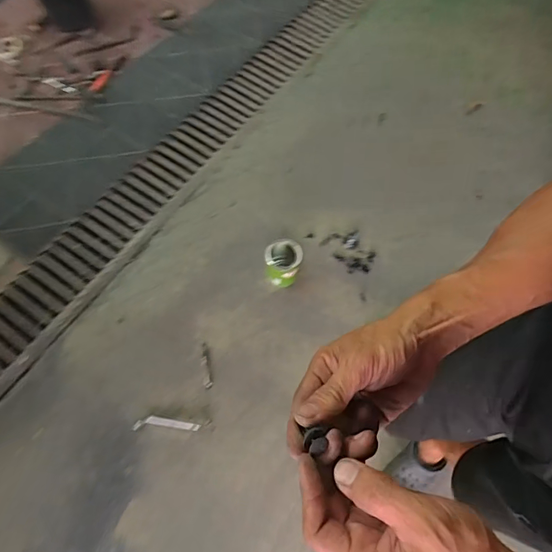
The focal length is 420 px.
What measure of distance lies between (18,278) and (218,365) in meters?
0.791

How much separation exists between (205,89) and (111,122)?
468 mm

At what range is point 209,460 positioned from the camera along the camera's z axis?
3.862 feet

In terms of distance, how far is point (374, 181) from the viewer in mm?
1599

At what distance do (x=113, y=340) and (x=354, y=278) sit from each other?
0.798 meters

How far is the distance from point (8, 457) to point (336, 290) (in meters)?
1.062

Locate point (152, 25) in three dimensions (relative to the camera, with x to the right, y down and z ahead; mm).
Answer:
(-651, -1317, 2154)

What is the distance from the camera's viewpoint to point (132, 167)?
1666 millimetres

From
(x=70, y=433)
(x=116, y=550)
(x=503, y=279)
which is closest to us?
(x=503, y=279)

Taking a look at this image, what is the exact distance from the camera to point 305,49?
1972 millimetres

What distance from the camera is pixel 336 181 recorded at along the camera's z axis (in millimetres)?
1586

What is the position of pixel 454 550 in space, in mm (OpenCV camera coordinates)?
(107, 165, 253)

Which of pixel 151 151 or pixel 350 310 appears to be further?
pixel 151 151

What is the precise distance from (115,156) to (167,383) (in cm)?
98.8

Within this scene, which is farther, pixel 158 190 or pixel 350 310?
pixel 158 190

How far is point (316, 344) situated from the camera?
1288 millimetres

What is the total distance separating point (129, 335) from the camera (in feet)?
4.313

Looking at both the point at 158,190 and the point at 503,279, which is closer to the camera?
the point at 503,279

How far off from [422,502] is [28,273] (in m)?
1.554

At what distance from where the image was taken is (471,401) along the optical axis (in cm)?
59.3

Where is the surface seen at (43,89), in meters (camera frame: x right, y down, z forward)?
(-1.073, -0.867, 1.913)

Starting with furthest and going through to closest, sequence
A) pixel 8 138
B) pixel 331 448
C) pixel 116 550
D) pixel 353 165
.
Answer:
pixel 8 138 → pixel 353 165 → pixel 116 550 → pixel 331 448

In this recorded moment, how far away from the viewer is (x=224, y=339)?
1313mm
